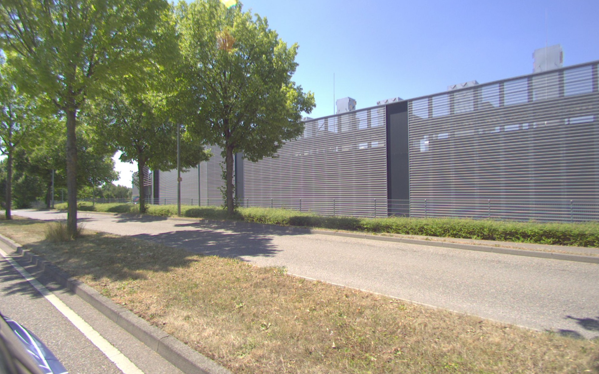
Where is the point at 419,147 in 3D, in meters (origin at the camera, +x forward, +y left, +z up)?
(20.36, -7.49, 2.41)

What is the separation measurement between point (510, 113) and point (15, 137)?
27243 mm

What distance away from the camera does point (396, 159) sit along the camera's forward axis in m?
21.5

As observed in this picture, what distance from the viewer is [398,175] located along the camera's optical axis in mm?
21342

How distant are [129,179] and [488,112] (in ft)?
71.0

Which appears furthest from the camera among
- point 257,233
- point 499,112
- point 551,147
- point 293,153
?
point 293,153

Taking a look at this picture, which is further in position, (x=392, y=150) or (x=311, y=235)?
(x=392, y=150)

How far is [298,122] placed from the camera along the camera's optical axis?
13.5m

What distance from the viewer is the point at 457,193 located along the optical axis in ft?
62.1

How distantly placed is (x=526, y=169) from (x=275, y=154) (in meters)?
12.8

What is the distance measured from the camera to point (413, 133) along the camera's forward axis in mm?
20628

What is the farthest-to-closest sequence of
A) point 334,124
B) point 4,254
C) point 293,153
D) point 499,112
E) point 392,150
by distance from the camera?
point 293,153, point 334,124, point 392,150, point 499,112, point 4,254

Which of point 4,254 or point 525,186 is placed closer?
point 4,254

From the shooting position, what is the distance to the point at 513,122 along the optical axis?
1723 cm

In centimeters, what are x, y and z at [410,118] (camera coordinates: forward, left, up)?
(2078, -709, 428)

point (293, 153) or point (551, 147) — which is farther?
point (293, 153)

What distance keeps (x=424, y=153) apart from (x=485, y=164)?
342cm

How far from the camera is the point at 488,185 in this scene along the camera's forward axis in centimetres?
1791

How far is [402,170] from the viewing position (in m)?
21.2

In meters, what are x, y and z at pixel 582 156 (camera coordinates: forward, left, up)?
(15.38, -13.19, 1.38)

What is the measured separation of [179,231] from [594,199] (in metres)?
18.1

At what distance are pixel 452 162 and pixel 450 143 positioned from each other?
1.10 metres

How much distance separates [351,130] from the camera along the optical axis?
2367cm
